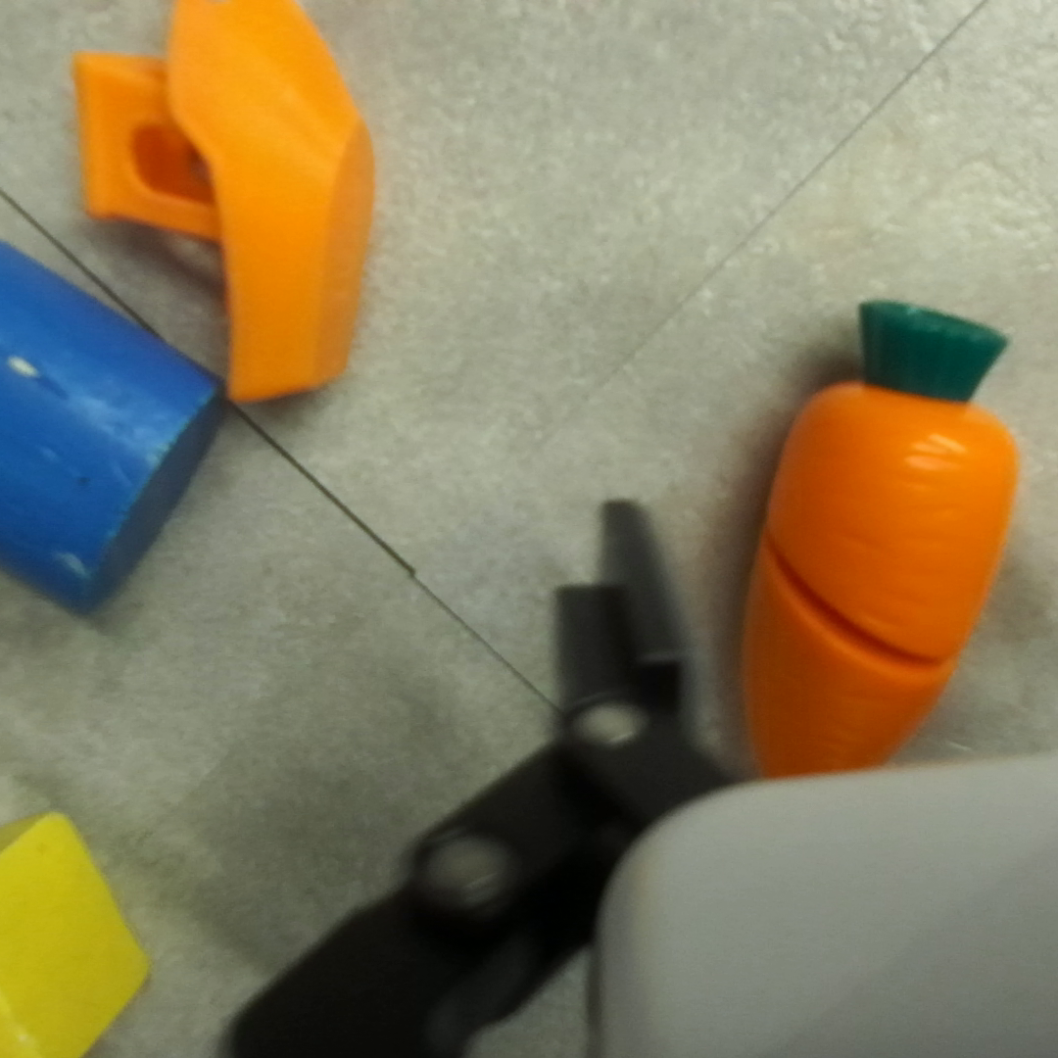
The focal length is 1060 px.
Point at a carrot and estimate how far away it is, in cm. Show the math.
Position in the image: (894, 479)
Edges: (766, 524), (993, 576)
Span in pixels = √((993 - 766)² + (576 - 524)²) = 233 px
True span ≈ 3.3 cm
Depth = focal length · true span / span in pixels = 1060 · 3.3 / 233 = 15.0 cm
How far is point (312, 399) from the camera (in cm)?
17.7
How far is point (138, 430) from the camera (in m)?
0.152
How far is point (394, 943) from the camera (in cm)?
9.6
